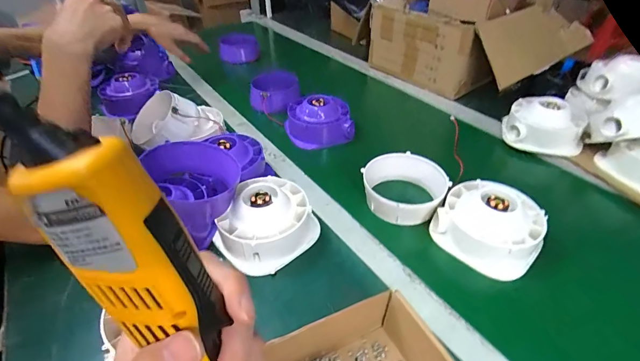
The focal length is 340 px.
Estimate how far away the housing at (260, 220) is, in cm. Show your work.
Opposite edges: (220, 252), (304, 191)
Physical size: about 14.6 cm
Size in pixels = sqrt((304 - 220)^2 + (252 - 191)^2) = 104 px
Depth = focal length * physical size / size in pixels = 340 * 14.6 / 104 = 47.7 cm
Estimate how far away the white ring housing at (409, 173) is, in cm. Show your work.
Opposite edges: (363, 184), (452, 184)
Physical size: about 14.1 cm
Size in pixels = 452 - 363 = 89 px
Depth = focal length * physical size / size in pixels = 340 * 14.1 / 89 = 53.9 cm
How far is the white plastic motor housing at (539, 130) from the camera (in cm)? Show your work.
Opposite edges: (501, 125), (587, 125)
Physical size: about 16.7 cm
Size in pixels = 587 - 501 = 86 px
Depth = focal length * physical size / size in pixels = 340 * 16.7 / 86 = 66.0 cm
